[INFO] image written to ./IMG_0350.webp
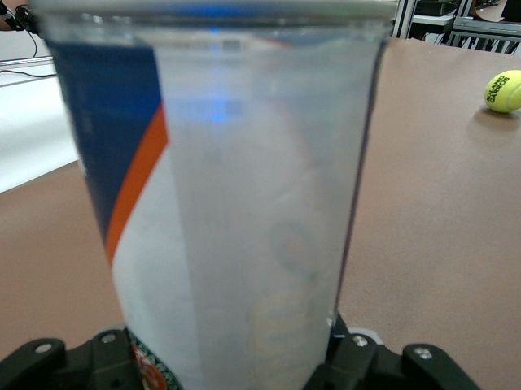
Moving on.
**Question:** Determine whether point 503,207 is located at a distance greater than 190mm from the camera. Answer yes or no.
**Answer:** Yes.

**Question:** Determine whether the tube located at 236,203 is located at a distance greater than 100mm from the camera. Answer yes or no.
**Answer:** No.

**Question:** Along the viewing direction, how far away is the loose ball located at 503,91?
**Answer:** Looks like 511mm.

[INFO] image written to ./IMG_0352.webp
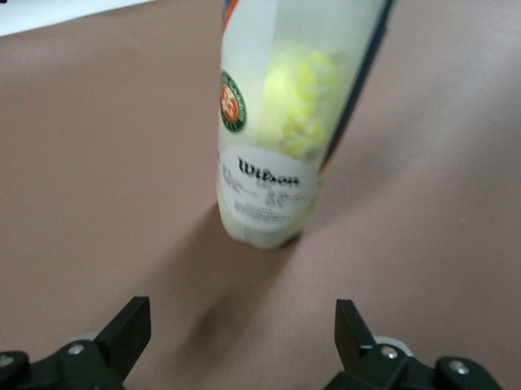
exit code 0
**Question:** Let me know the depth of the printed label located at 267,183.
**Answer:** I'd say 174mm.

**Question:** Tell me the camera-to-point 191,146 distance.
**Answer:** 296mm or so.

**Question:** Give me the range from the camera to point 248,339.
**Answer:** The depth is 196mm.

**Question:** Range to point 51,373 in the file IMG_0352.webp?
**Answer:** Approximately 92mm.

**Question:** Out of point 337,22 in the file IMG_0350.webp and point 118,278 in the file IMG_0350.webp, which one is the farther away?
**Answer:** I'd go with point 118,278 in the file IMG_0350.webp.

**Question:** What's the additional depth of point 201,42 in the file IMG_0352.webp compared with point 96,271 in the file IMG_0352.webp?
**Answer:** Approximately 212mm.

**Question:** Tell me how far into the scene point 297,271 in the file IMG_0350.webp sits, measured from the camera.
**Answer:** I'd say 86mm.

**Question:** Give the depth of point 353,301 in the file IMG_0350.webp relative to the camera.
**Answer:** 248mm from the camera.

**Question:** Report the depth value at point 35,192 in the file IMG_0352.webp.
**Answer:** Estimated at 242mm.

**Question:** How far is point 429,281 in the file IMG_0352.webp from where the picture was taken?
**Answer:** Approximately 238mm.

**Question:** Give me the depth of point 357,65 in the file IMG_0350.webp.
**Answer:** Maybe 72mm.

